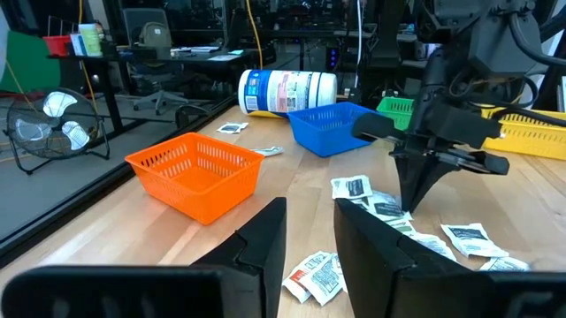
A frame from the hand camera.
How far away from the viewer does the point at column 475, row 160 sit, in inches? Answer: 13.5 inches from the camera.
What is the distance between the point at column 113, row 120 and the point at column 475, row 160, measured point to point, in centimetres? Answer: 261.0 centimetres
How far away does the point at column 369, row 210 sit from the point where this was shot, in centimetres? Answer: The depth is 35.9 centimetres.
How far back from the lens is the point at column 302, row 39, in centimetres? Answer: About 242.4 centimetres.
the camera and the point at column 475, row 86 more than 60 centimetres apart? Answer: no
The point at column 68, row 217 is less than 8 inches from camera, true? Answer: no
